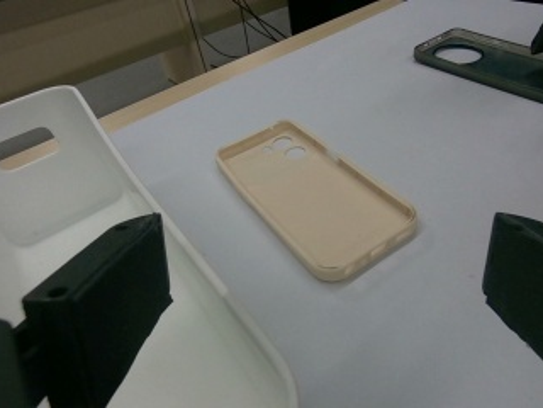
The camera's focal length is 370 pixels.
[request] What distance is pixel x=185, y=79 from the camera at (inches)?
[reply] 78.3in.
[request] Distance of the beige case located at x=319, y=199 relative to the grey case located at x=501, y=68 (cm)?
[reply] 25.9cm
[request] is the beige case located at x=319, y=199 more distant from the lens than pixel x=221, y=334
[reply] Yep
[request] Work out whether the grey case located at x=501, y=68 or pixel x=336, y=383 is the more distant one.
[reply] It's the grey case located at x=501, y=68.
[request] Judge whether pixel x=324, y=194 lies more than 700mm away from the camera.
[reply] Nope
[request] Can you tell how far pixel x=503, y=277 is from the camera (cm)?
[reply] About 8.5cm.
